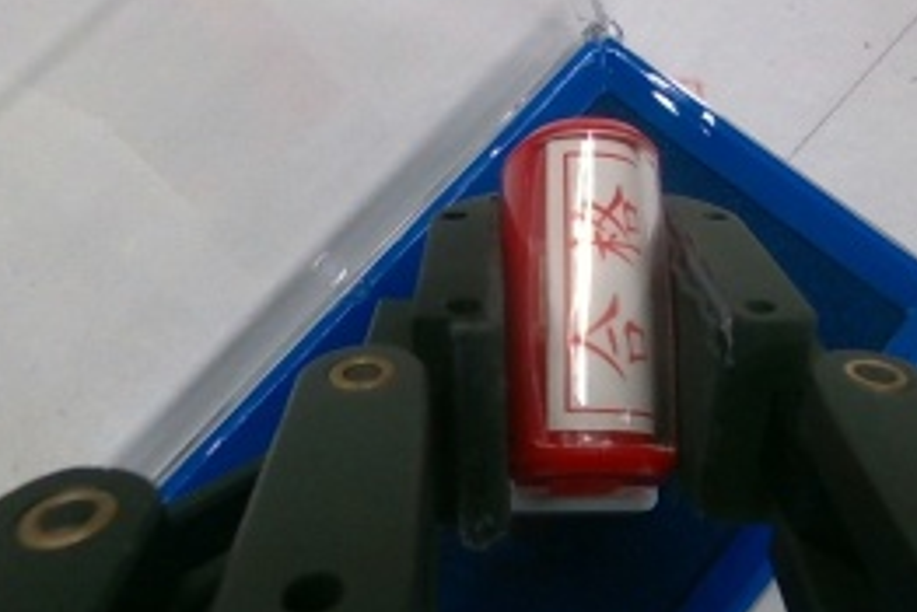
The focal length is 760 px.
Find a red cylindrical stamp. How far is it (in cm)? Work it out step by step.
Pixel: (582, 204)
Opposite edges: (579, 120), (595, 493)
Apparent size = sqrt((595 - 579)^2 + (493 - 120)^2) = 373 px
Real size: about 5.2 cm
Depth = focal length * real size / apparent size = 760 * 5.2 / 373 = 10.6 cm
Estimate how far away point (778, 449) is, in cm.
8.7
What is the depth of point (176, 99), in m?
0.158
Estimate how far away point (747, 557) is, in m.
0.117
